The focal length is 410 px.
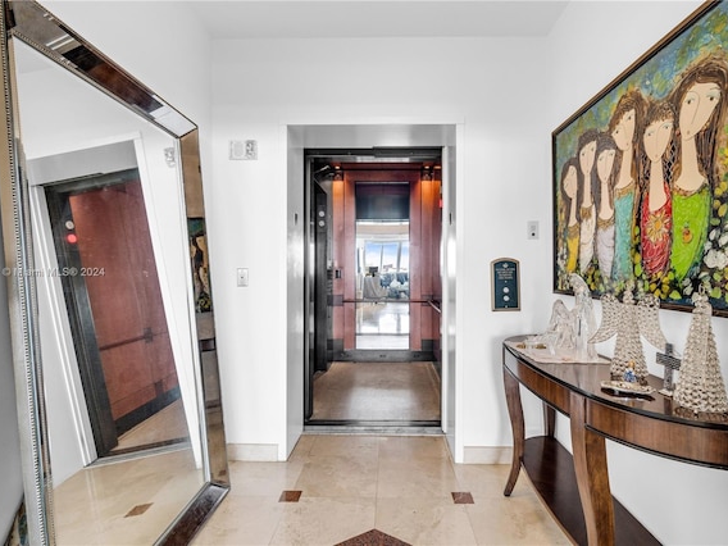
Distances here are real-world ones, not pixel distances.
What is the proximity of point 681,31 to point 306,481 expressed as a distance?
2640 millimetres

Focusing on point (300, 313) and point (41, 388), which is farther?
point (300, 313)

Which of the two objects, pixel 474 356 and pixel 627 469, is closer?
pixel 627 469

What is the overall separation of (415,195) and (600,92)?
120 inches

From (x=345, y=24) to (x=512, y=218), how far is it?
5.13ft

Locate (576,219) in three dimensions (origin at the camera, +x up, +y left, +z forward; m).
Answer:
(0.28, -1.10, 2.15)

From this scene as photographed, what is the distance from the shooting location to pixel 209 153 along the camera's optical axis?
257 centimetres

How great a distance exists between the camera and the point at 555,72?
97.6 inches

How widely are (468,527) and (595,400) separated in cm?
106

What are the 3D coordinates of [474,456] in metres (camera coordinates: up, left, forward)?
(-1.17, -0.70, 2.61)

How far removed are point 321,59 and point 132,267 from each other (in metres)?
1.76

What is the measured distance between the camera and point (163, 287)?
195cm

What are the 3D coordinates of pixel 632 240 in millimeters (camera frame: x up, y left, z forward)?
(130, -1068, 1664)

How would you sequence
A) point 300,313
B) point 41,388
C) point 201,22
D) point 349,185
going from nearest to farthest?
point 41,388 < point 201,22 < point 300,313 < point 349,185

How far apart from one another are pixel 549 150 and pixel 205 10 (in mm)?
2187

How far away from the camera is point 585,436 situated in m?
1.39

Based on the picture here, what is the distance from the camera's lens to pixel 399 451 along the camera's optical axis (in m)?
2.73

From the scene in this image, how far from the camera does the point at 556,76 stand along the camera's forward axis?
2462 mm

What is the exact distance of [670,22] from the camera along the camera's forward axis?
4.91 ft

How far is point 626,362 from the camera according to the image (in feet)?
4.89

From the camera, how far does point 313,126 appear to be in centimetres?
262

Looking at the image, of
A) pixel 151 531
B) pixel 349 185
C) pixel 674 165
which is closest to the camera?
pixel 674 165
